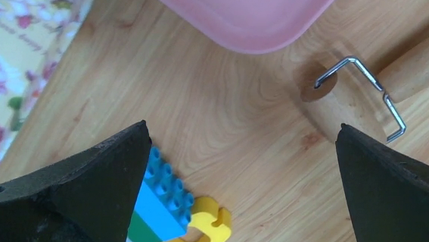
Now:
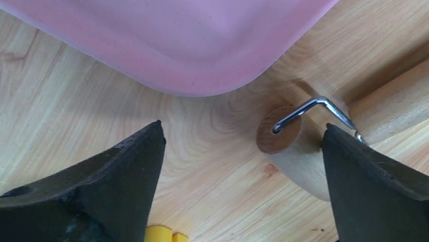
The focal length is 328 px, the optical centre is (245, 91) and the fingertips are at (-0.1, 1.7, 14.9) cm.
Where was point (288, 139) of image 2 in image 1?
[326, 90]
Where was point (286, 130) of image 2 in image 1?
[324, 84]
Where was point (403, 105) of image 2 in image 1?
[420, 63]
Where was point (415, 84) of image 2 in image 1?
[428, 47]
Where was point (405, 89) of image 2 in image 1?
[420, 52]
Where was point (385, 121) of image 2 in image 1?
[406, 77]
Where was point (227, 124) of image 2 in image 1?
[272, 92]
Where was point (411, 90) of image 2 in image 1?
[425, 51]
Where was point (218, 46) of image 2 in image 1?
[268, 19]
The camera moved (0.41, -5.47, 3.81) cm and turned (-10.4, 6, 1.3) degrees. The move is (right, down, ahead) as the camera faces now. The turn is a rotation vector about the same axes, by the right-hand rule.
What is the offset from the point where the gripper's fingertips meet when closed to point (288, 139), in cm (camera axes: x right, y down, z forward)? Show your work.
Same point in image 1: (326, 90)
Lens distortion: small
With the camera's turn undone = (326, 90) rotated by (10.4, -6, -1.3) degrees = (291, 29)
Parallax in y = 29 - 139 = -110 px
Pixels from centre = 29 - 91 = -62 px
Depth = (focal length · move down - pixels from centre · move ahead) / parallax = (328 · (-5.47) - (-62) · 3.81) / (-110) = (-1794.16 - (-236.22)) / (-110) = -1557.94 / (-110) = 14.2 cm
Right of the camera = (x - centre x) · depth / focal length = (288 - 245) · 14.2 / 328 = 1.9 cm
Down from the camera = (y - centre y) · depth / focal length = (139 - 91) · 14.2 / 328 = 2.1 cm
Offset = (right, down, depth) - fingertips = (1.9, 2.1, 14.2) - (-0.1, 1.7, 14.9) = (2.0, 0.4, -0.7) cm
Between the fingers? yes
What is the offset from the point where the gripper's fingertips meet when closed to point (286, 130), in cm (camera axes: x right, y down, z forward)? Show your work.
Same point in image 1: (324, 84)
Lens distortion: small
With the camera's turn undone = (324, 84) rotated by (10.4, -6, -1.3) degrees = (289, 23)
Parallax in y = 23 - 130 = -107 px
Pixels from centre = 23 - 91 = -68 px
Depth = (focal length · move down - pixels from centre · move ahead) / parallax = (328 · (-5.47) - (-68) · 3.81) / (-107) = (-1794.16 - (-259.08)) / (-107) = -1535.08 / (-107) = 14.3 cm
Right of the camera = (x - centre x) · depth / focal length = (286 - 245) · 14.3 / 328 = 1.8 cm
Down from the camera = (y - centre y) · depth / focal length = (130 - 91) · 14.3 / 328 = 1.7 cm
Offset = (right, down, depth) - fingertips = (1.8, 1.7, 14.3) - (-0.1, 1.7, 14.9) = (1.9, 0.0, -0.6) cm
Between the fingers? yes
